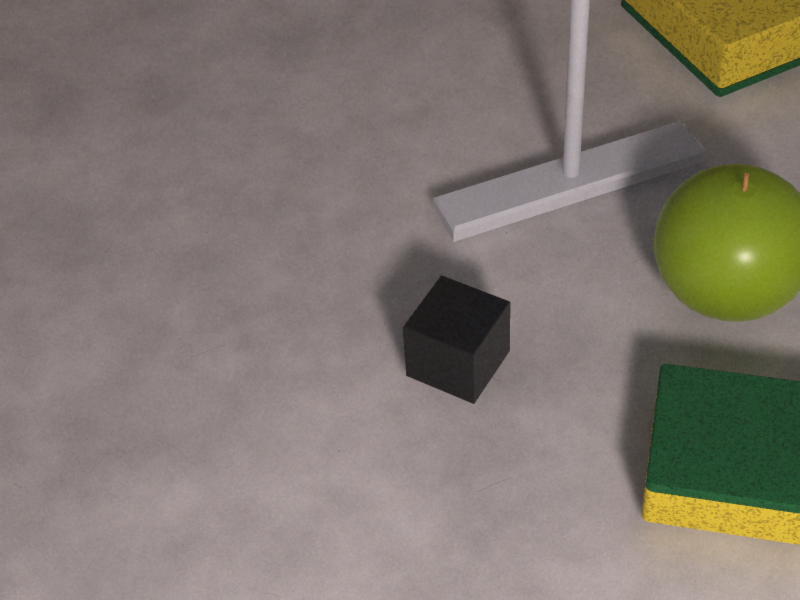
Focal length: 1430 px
Between point (107, 112) and point (786, 292), the more distant from the lens is point (107, 112).
Looking through the camera, the cube at (457, 338) is about 0.708 m away.
The straight-line distance between point (158, 394) and the cube at (457, 338) is 0.162 m.
